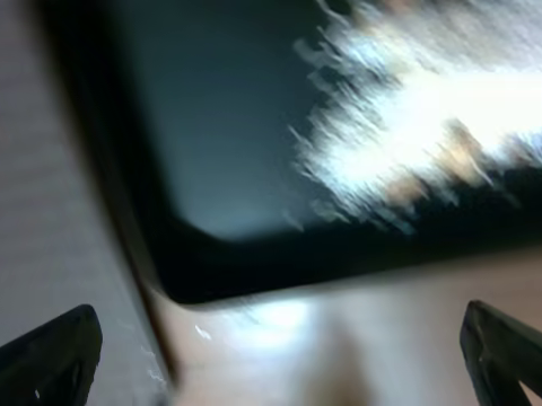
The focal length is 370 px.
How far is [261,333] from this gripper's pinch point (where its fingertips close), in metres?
0.171

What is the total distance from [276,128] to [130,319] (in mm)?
170

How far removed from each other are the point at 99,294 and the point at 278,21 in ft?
0.690

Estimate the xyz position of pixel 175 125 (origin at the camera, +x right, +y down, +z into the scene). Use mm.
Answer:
(-55, -45, 211)

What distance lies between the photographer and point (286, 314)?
0.818 feet

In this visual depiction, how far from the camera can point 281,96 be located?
0.199 m

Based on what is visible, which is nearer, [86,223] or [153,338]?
[86,223]

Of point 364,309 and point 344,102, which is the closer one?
point 344,102

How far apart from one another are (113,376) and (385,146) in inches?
10.09

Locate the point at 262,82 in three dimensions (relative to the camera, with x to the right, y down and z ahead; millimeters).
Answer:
(-5, -65, 198)

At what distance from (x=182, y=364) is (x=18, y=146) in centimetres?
18.6

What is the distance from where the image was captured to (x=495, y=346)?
78mm

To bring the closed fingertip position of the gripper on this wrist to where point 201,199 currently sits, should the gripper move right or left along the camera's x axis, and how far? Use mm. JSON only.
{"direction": "left", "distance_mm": 43}

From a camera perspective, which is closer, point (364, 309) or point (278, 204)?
point (278, 204)

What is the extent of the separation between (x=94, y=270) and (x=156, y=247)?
0.232ft

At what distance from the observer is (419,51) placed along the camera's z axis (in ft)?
0.600

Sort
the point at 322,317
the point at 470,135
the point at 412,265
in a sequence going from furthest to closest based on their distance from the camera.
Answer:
the point at 322,317 > the point at 412,265 > the point at 470,135

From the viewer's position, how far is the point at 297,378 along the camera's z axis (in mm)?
266

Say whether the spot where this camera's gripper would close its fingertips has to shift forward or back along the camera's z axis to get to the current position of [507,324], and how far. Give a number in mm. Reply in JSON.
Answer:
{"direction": "back", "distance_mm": 17}

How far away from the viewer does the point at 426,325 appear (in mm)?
242

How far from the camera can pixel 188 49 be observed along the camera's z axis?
0.197m

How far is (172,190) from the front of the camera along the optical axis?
0.223 meters

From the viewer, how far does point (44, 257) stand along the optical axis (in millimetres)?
249

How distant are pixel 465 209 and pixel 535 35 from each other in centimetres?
9.3

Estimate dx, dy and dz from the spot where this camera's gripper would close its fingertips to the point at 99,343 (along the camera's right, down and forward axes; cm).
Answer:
(-4.7, 0.4, 0.4)

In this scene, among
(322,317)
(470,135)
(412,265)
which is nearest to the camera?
(470,135)

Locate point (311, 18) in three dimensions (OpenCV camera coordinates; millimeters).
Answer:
(20, -94, 185)
